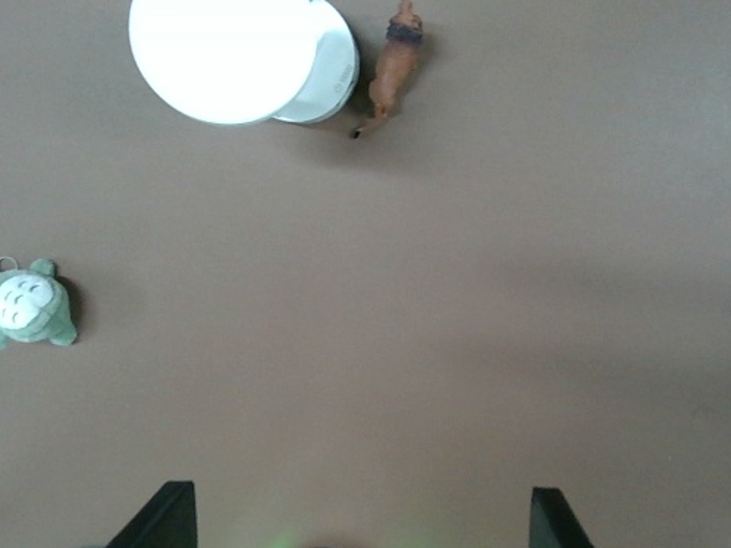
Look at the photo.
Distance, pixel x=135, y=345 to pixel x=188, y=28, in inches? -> Approximately 16 in
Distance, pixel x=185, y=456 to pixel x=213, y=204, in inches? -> Approximately 12 in
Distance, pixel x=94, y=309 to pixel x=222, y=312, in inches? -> Approximately 6 in
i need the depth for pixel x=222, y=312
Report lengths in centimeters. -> Approximately 65 cm
